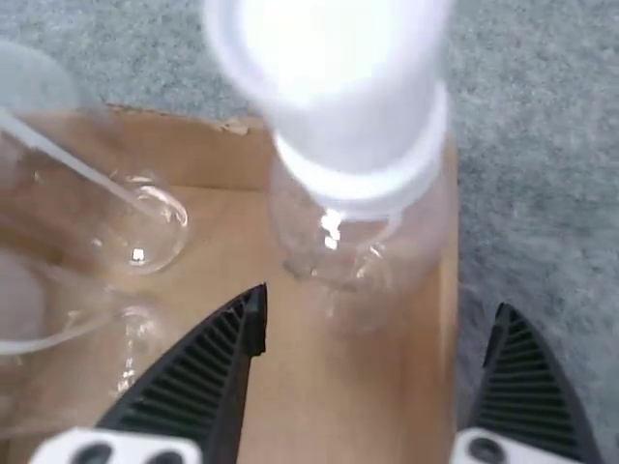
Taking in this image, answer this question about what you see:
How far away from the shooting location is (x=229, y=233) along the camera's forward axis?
0.209 metres

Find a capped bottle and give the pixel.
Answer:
(352,242)

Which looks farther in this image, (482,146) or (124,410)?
(482,146)

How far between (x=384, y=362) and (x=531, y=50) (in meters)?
0.175

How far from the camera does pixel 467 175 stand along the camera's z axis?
0.207 m

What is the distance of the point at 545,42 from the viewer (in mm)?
229

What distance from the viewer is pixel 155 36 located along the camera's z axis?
253 millimetres

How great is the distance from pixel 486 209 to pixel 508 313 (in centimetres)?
9.7

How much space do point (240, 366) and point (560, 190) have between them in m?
0.170

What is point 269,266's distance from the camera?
203 millimetres

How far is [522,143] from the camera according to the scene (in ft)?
0.688

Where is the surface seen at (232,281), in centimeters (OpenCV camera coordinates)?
(-3.4, 2.4, 20.2)

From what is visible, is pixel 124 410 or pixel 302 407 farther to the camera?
pixel 302 407

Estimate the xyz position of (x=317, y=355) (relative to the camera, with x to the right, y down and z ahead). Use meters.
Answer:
(0.005, 0.054, 0.189)

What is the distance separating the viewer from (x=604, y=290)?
185 millimetres

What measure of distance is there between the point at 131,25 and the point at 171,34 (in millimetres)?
26

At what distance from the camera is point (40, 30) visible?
258mm

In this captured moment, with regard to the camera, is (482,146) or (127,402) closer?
(127,402)
